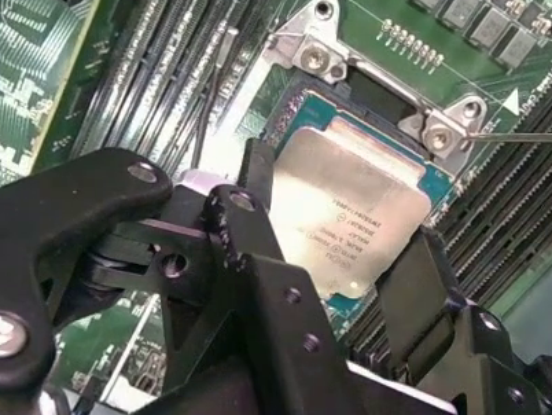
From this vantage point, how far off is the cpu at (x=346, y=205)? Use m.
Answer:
0.142
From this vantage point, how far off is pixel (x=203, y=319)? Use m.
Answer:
0.098
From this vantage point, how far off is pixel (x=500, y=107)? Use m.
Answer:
0.174
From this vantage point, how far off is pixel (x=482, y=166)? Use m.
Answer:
0.181
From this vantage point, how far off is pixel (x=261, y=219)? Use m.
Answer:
0.110
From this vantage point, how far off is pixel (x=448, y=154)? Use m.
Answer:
0.179
